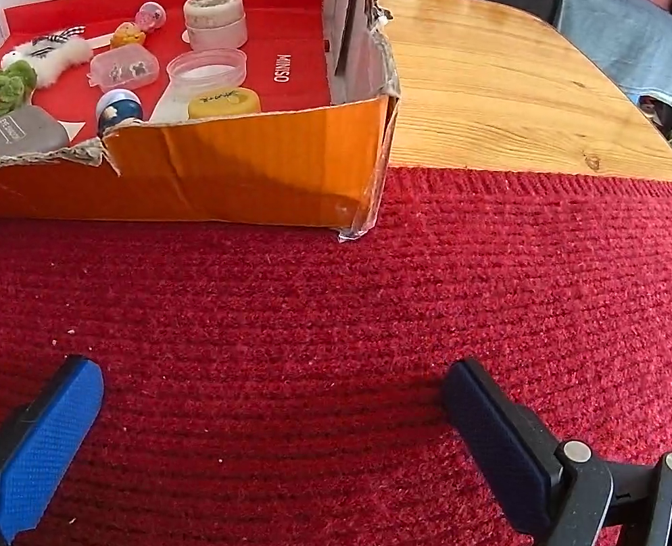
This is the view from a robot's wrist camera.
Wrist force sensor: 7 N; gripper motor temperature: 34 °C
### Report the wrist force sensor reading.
7 N

### What's the as-the-crow-flies distance from the white plush at pixel (x=51, y=57) to the round jar at pixel (x=216, y=13) (centimeters)?
10.5 cm

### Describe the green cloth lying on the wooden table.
The cloth on the wooden table is red, not green.

### The white plush at pixel (x=51, y=57) — depth (centimeters)?
18.0 cm

### Identify the one closer to the camera: the green fuzzy toy at pixel (x=1, y=91) or the wooden table at pixel (x=490, y=80).
the green fuzzy toy

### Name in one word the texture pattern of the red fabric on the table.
Ribbed

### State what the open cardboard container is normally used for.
It is normally used for holding and storing items.

